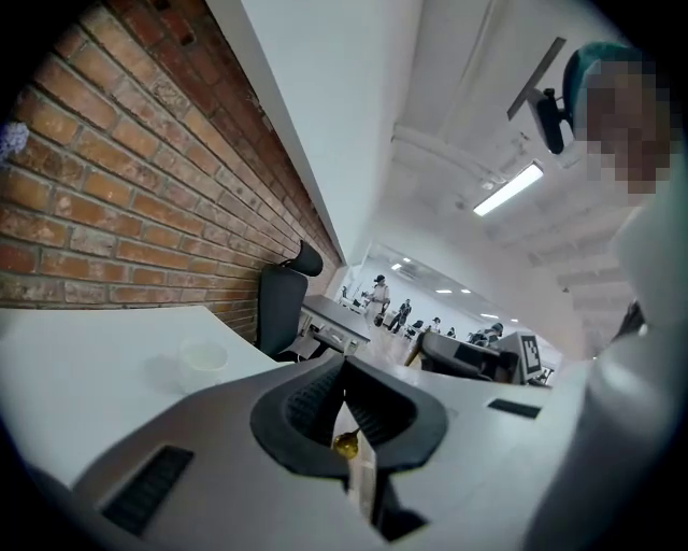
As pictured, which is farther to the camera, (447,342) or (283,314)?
(283,314)

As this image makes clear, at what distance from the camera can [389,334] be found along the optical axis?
5074 mm

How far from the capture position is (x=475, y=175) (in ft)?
4.545

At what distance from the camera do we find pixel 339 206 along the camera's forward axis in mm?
1111

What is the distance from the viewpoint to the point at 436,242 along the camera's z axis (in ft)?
9.612

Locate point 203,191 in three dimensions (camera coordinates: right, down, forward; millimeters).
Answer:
(-412, -249, 358)

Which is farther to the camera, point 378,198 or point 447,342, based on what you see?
point 378,198

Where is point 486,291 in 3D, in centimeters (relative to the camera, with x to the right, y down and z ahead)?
(300.5, 33.1, 275.8)

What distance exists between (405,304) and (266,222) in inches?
193.73

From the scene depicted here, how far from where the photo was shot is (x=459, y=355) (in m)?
0.151

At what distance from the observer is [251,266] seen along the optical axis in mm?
743

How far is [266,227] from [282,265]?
0.271 meters

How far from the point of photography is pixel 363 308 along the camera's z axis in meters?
3.824

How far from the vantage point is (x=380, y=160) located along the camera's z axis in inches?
59.83

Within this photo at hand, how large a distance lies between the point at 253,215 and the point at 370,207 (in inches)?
81.30

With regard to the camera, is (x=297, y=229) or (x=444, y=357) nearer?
(x=444, y=357)

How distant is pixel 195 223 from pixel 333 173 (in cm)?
68.9
